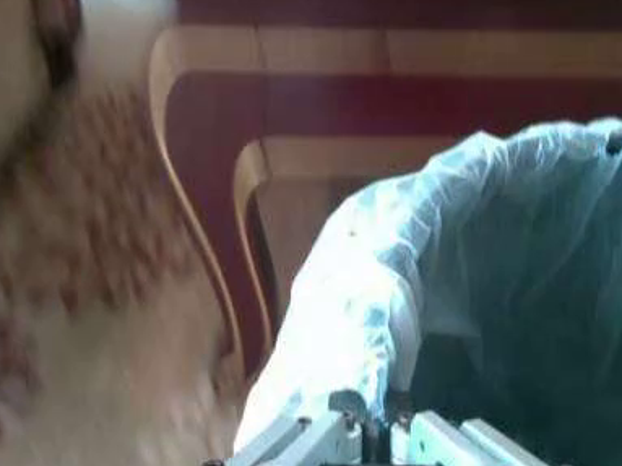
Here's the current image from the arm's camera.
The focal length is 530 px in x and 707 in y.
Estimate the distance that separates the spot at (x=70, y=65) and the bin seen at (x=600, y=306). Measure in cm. approx. 127.1 cm
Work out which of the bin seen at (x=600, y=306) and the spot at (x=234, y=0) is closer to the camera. the bin seen at (x=600, y=306)
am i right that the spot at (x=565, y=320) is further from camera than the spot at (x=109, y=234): nope
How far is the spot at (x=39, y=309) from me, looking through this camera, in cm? approx. 91.8 cm
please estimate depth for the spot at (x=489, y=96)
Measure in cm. approx. 52.9 cm
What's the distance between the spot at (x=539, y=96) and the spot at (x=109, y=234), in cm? approx. 78.2 cm
